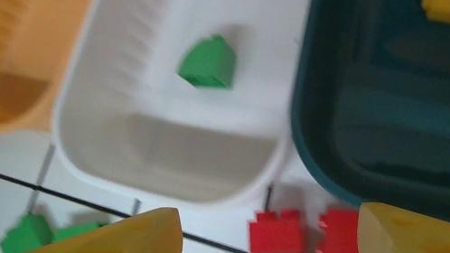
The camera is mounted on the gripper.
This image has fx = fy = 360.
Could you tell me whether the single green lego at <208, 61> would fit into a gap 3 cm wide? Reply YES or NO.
NO
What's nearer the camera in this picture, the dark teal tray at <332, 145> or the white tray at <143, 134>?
The dark teal tray
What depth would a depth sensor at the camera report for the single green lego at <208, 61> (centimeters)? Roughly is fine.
~25 cm
